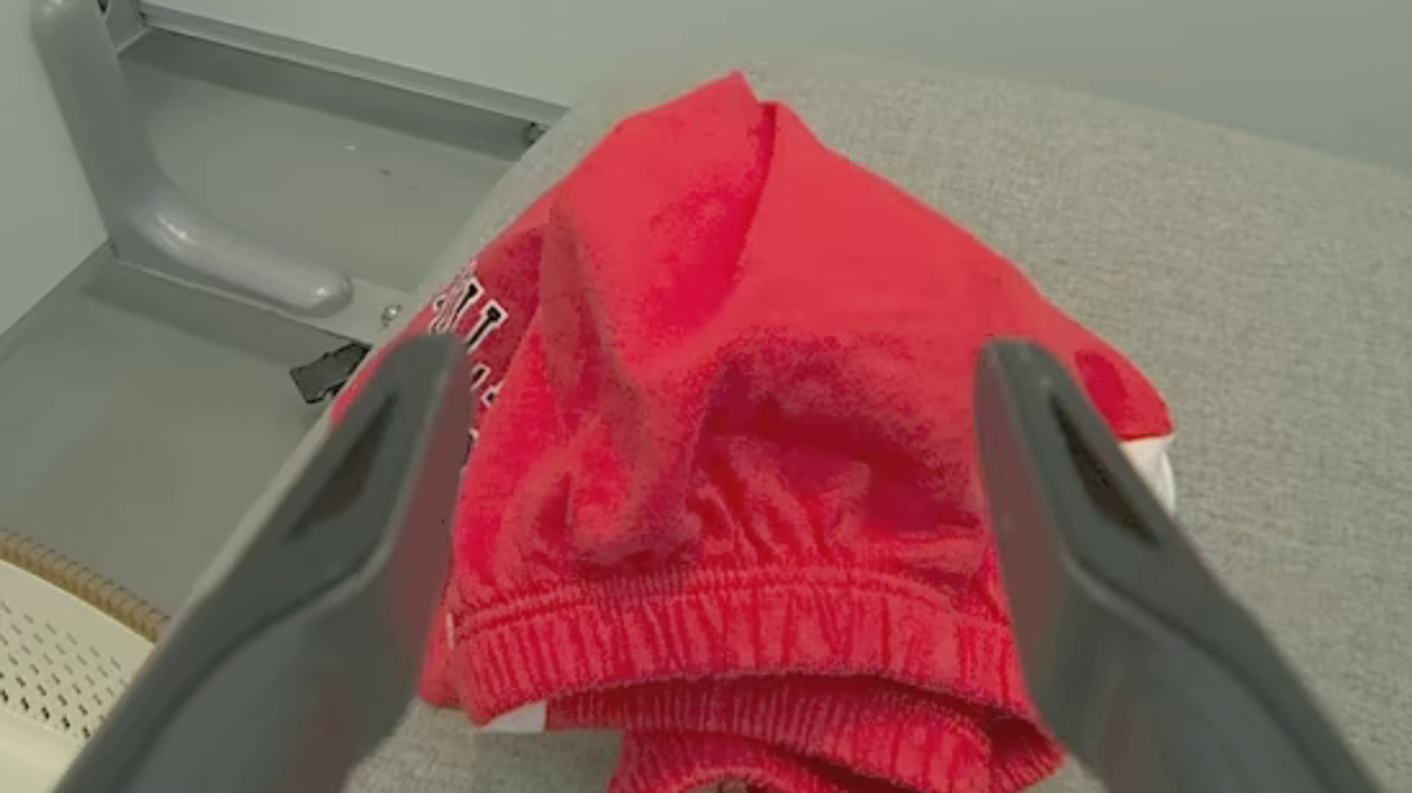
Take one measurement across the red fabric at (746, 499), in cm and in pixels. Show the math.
Real span ≈ 14.8 cm
Edge pixels: (488, 247), (1035, 781)
Span in pixels = √((1035 - 488)² + (781 - 247)²) = 764 px
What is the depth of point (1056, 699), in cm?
8.4
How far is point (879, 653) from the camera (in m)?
0.213
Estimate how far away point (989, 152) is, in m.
0.428
